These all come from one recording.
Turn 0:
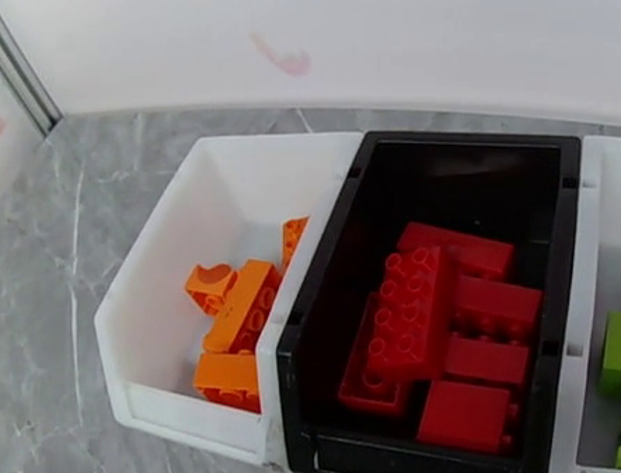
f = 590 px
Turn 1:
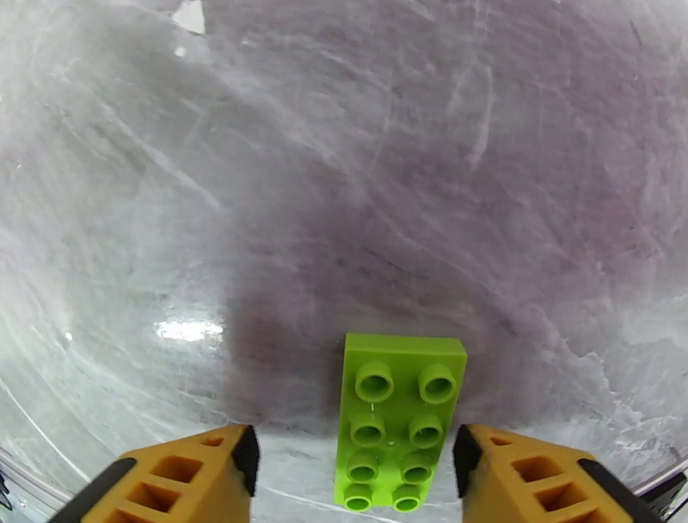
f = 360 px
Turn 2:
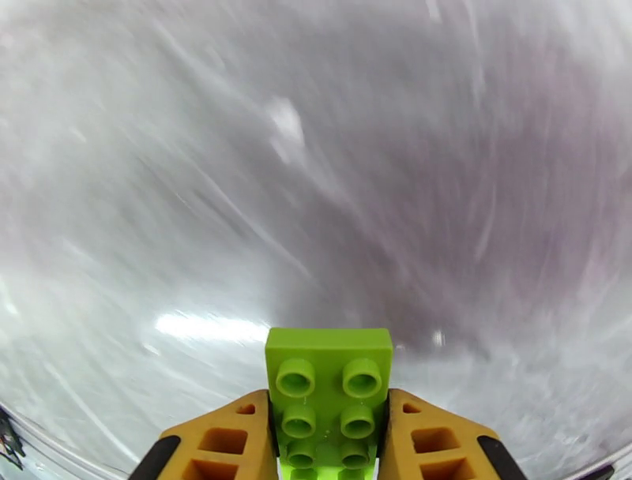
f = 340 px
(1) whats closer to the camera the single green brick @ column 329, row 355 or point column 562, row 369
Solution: The single green brick @ column 329, row 355.
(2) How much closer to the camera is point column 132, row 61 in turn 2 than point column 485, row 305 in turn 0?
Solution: 17.1 centimeters.
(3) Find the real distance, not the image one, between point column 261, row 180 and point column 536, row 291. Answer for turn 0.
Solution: ~19.0 centimeters.
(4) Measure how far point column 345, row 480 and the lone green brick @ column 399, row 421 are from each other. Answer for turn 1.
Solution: ~3.1 centimeters.
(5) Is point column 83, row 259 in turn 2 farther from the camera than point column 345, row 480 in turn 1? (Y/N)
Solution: Y.
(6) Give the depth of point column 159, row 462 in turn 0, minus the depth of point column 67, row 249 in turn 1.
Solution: 24.2 centimeters.
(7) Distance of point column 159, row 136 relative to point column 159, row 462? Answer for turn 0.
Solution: ~33.6 centimeters.
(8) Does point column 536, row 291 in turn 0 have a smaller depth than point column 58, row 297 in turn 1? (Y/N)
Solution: N.
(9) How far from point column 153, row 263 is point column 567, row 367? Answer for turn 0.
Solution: ~23.9 centimeters.
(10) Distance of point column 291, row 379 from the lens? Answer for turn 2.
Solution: ~7.6 centimeters.
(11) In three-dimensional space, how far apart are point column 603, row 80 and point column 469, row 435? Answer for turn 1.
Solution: ~10.7 centimeters.
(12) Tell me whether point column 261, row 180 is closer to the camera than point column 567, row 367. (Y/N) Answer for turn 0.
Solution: N.
